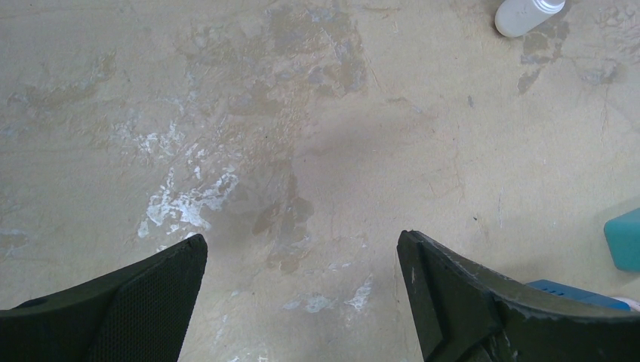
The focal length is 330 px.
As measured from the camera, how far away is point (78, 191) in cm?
22.1

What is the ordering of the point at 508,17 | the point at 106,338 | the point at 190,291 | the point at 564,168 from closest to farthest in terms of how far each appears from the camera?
the point at 106,338, the point at 190,291, the point at 508,17, the point at 564,168

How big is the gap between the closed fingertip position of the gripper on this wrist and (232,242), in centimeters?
11.0

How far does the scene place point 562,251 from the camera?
0.294 meters

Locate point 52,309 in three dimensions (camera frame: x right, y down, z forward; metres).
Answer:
(-0.057, 0.026, 0.067)

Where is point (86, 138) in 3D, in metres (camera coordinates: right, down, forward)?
(-0.167, -0.032, 0.224)

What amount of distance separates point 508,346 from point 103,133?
261 mm

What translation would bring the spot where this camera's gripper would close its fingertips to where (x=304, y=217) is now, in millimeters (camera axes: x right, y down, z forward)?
(-8, 2, 102)

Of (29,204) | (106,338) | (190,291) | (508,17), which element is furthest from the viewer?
(508,17)

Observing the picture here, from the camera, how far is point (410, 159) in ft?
0.889

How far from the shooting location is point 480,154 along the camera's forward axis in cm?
28.4

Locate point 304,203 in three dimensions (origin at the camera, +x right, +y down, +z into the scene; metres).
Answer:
(-0.016, 0.015, 0.251)

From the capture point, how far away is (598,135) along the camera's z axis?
0.311 metres

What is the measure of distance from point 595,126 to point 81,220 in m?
0.447

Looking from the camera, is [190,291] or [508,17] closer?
[190,291]

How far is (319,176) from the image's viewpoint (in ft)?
0.836

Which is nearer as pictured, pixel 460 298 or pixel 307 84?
pixel 460 298

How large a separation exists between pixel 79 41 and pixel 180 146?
102mm

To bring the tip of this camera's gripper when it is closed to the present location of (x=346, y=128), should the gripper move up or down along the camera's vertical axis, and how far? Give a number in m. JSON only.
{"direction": "up", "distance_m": 0.069}

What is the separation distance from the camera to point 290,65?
0.840 ft

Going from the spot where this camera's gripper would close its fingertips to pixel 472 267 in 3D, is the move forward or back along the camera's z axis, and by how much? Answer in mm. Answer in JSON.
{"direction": "back", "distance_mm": 49}

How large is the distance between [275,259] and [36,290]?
0.518 feet

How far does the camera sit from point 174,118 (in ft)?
0.776

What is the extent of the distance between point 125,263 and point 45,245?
51mm

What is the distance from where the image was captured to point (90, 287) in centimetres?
8.5

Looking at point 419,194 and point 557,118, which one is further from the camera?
point 557,118

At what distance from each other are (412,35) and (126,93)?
0.762ft
